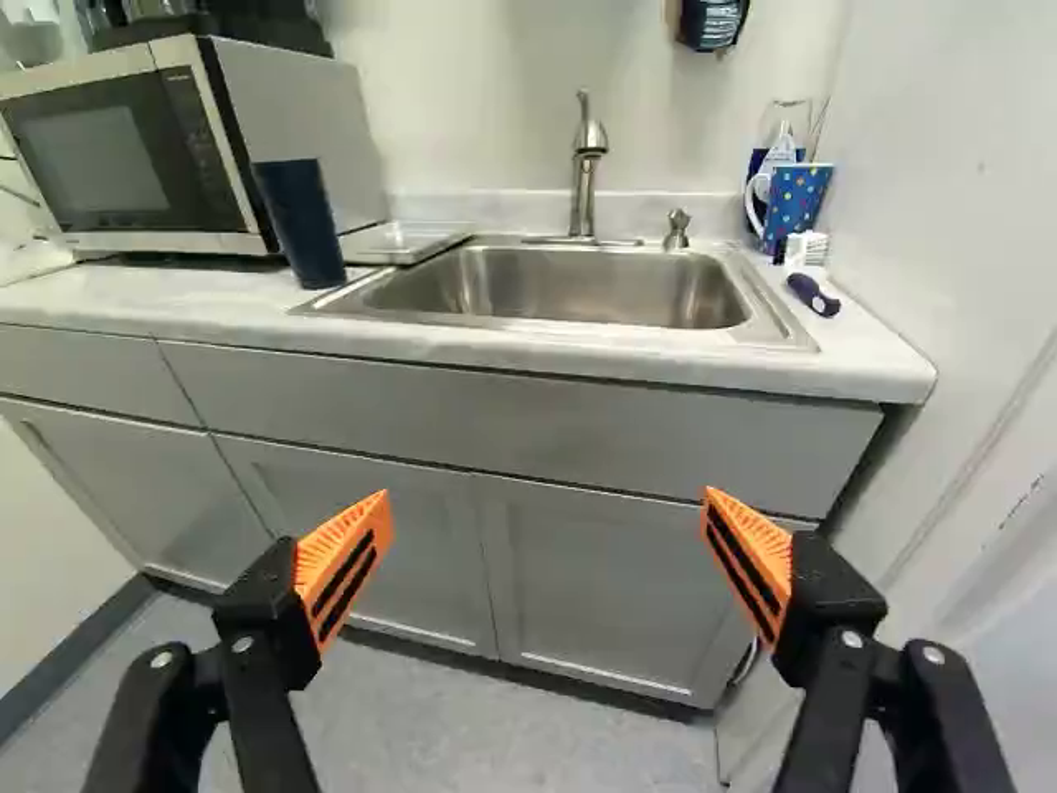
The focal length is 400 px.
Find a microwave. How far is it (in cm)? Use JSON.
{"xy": [137, 141], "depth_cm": 59.8}
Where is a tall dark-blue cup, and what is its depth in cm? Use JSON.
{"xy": [291, 182], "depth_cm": 51.5}
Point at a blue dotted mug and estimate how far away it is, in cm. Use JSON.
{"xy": [798, 185], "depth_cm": 63.6}
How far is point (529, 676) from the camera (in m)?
0.901
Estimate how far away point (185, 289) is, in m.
0.608
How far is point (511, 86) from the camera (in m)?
0.819
